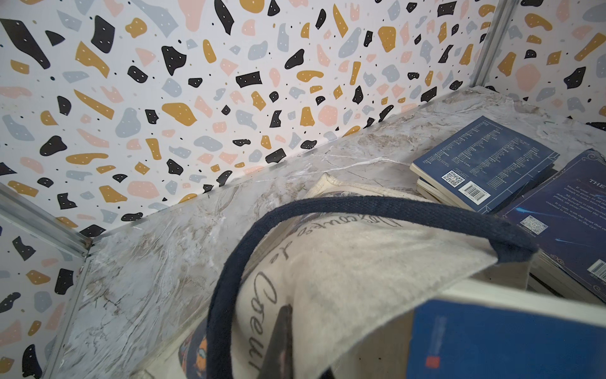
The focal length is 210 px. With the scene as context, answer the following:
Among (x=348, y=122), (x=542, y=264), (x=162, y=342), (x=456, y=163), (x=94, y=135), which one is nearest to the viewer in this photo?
(x=542, y=264)

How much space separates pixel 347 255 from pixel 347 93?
542 millimetres

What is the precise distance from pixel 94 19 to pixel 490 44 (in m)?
0.901

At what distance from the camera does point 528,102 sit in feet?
1.917

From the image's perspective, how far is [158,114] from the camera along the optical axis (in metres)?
0.427

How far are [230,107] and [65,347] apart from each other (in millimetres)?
498

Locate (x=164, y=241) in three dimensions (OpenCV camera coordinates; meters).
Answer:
(-0.295, 0.088, 0.464)

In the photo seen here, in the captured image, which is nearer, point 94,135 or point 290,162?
point 94,135

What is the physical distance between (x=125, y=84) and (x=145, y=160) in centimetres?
14.6

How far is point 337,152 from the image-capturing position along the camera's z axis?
1.831 ft

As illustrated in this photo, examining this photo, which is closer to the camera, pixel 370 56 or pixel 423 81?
pixel 370 56

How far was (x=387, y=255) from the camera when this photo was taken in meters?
0.090

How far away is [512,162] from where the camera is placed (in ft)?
1.161

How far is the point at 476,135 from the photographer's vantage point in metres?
0.392

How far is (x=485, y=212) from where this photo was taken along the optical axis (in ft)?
1.028

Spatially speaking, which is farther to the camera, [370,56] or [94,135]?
[370,56]

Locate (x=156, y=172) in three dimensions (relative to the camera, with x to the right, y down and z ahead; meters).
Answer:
(-0.334, -0.056, 0.494)

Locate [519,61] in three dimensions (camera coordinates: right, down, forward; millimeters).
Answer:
(589, -344, 570)

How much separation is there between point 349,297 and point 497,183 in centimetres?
40.0

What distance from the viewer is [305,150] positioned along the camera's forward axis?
608 millimetres

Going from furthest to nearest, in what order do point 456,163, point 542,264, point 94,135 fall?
point 94,135 → point 456,163 → point 542,264

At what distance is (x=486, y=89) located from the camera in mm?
618

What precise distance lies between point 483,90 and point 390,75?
0.301m
